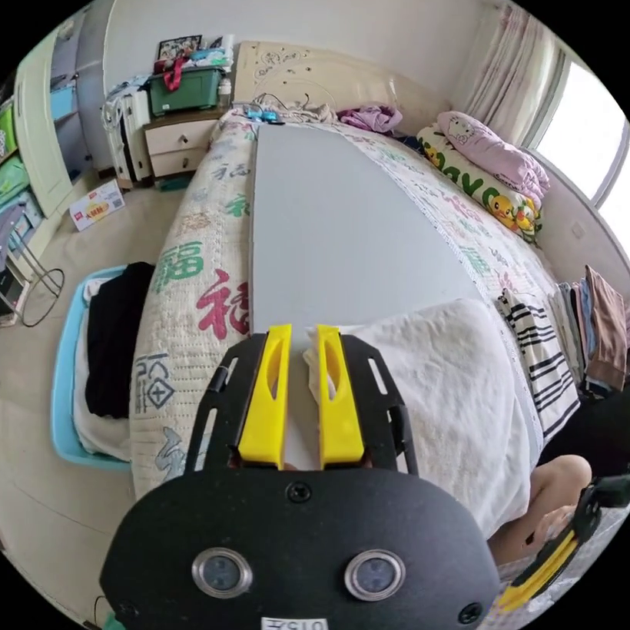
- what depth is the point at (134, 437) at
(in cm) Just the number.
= 23.2
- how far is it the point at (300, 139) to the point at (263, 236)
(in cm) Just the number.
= 103.3
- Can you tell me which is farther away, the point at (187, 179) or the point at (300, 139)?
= point at (187, 179)
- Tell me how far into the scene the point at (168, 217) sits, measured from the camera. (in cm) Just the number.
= 146.5
